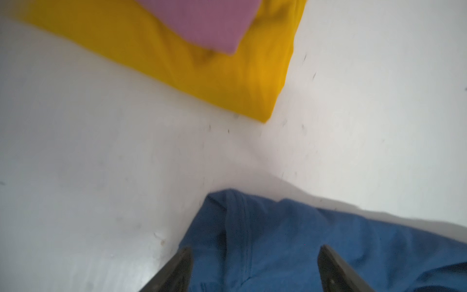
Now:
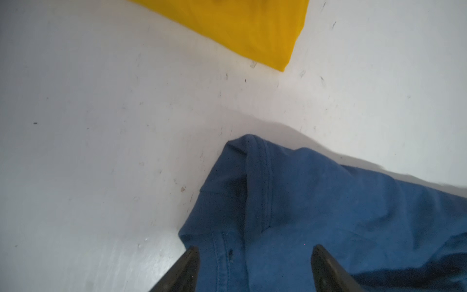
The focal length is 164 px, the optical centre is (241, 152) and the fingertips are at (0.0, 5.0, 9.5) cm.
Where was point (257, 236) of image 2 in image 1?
[237, 288]
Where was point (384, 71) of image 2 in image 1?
[361, 117]
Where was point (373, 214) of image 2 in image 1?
[349, 256]
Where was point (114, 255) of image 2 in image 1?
out of view
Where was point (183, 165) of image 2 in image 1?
[163, 218]
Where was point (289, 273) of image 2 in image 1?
out of view
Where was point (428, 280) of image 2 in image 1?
out of view
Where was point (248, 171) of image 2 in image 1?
[229, 226]
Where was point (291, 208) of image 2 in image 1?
[271, 258]
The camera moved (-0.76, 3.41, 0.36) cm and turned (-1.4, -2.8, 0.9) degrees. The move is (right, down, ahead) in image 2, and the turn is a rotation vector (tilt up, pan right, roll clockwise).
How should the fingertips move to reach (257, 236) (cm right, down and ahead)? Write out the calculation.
Same point in image 1: (237, 288)
Lens distortion: small
With the camera's turn undone = (237, 288) rotated by (1.4, 2.8, -0.9) degrees = (247, 281)
Shift in y = 281 - 236 = 45 px
Pixels from centre = 281 - 152 = 129 px
Depth = (focal length · move down - pixels from centre · move ahead) / shift = (164 · 3.41 - 129 · 0.36) / 45 = (559.24 - 46.44) / 45 = 512.8 / 45 = 11.4 cm
Right of the camera ≈ 1.0 cm
Down from the camera ≈ 5.4 cm
From the fingertips = (right, down, depth) - fingertips = (1.0, 5.4, 11.4) - (0.0, 5.0, 9.5) = (1.0, 0.4, 1.9) cm
Between the fingers? maybe
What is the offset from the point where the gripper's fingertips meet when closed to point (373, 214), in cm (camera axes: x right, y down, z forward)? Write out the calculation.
Same point in image 1: (349, 256)
Lens distortion: small
With the camera's turn undone = (349, 256) rotated by (1.4, 2.8, -0.9) degrees = (361, 252)
Shift in y = 252 - 214 = 38 px
Pixels from centre = 252 - 152 = 100 px
Depth = (focal length · move down - pixels from centre · move ahead) / shift = (164 · 3.41 - 100 · 0.36) / 38 = (559.24 - 36) / 38 = 523.24 / 38 = 13.8 cm
Right of the camera ≈ 11.1 cm
Down from the camera ≈ 4.8 cm
From the fingertips = (right, down, depth) - fingertips = (11.1, 4.8, 13.8) - (0.0, 5.0, 9.5) = (11.1, -0.2, 4.3) cm
Between the fingers? no
